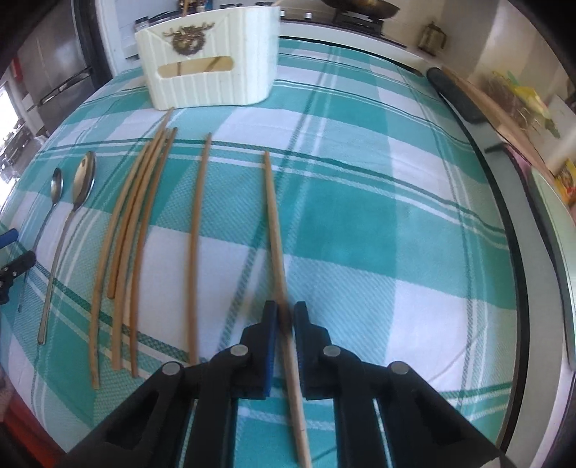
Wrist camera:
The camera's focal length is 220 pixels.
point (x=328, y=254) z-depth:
14.5 cm
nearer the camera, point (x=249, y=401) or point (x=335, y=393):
Point (x=335, y=393)
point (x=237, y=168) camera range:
17.5 cm
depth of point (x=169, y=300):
12.6 cm
